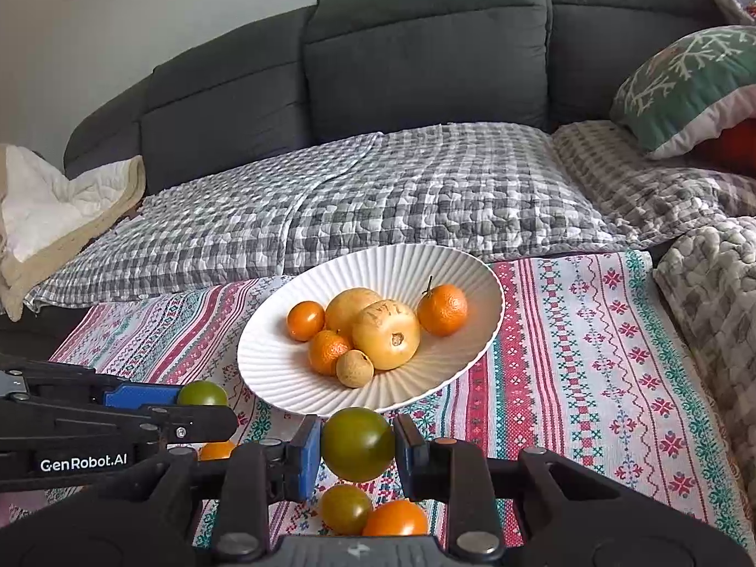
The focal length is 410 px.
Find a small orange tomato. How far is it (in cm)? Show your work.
Position in the image: (306, 316)
Endpoints: (305, 301), (305, 341)
Span in the image = 341 − 301 = 40 px
True span ≈ 3.4 cm
Depth = focal length × true span ÷ span in the image = 410 × 3.4 ÷ 40 = 34.9 cm
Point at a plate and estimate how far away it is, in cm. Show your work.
Position in the image: (273, 364)
Endpoints: (244, 381), (498, 281)
Span in the image = √((498 − 244)² + (381 − 281)²) = 273 px
True span ≈ 20.7 cm
Depth = focal length × true span ÷ span in the image = 410 × 20.7 ÷ 273 = 31.1 cm
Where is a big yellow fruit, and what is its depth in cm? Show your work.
Position in the image: (385, 331)
Endpoints: (365, 308), (411, 357)
Span in the image = √((411 − 365)² + (357 − 308)²) = 67 px
True span ≈ 4.9 cm
Depth = focal length × true span ÷ span in the image = 410 × 4.9 ÷ 67 = 30.0 cm
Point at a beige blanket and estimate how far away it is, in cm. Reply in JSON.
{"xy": [38, 218], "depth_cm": 97.1}
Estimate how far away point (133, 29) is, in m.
1.065
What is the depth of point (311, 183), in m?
0.561
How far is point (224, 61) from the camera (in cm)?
93.6
